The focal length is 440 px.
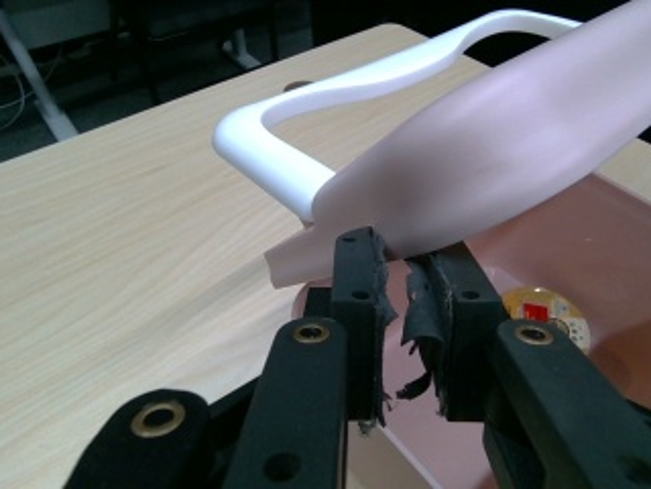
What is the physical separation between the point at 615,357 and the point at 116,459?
1.180 ft

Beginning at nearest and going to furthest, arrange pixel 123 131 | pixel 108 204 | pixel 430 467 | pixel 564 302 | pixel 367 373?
1. pixel 367 373
2. pixel 430 467
3. pixel 564 302
4. pixel 108 204
5. pixel 123 131

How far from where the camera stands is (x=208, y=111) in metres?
0.552

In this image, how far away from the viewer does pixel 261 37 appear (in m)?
2.047

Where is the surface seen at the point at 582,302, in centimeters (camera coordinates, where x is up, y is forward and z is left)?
(-4.5, 32.4, -19.8)

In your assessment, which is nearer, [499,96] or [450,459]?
[499,96]

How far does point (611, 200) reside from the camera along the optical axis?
0.874 feet

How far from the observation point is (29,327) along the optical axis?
357 millimetres

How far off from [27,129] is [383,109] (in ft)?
5.094

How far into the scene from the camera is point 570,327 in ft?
1.011

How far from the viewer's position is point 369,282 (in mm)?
83

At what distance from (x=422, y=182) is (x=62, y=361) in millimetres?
340

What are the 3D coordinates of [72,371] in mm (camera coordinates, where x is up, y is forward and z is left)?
(-92, 332, 182)

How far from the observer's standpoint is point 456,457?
0.280m

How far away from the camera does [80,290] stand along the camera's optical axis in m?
0.379

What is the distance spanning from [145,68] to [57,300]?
1081 millimetres
